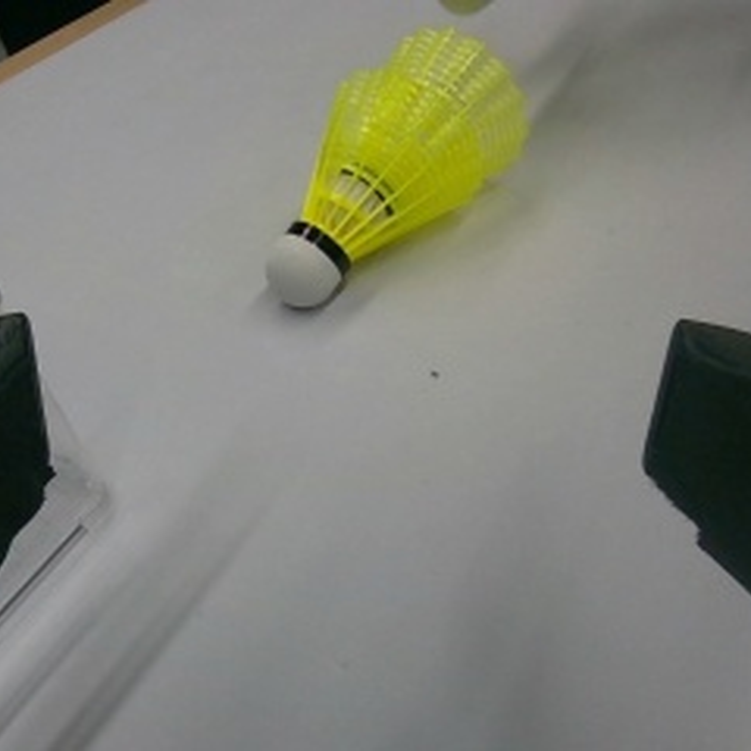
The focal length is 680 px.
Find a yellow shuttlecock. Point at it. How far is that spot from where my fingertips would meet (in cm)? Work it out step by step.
Where the fingertips would meet: pixel (358, 387), depth ≈ 11.2 cm
Yellow shuttlecock: pixel (427, 120), depth ≈ 24.3 cm
Ahead = object depth - fingertip depth = 24.3 - 11.2 = 13.1 cm
Right of the fingertips ≈ 3.7 cm
Down from the fingertips ≈ -9.4 cm
Straight-line distance = √(ahead² + right² + down²) = √(13.1² + 3.7² + (-9.4)²) = 16.5 cm
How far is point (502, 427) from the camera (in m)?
0.198
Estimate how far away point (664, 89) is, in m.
0.320
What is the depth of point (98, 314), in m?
0.266
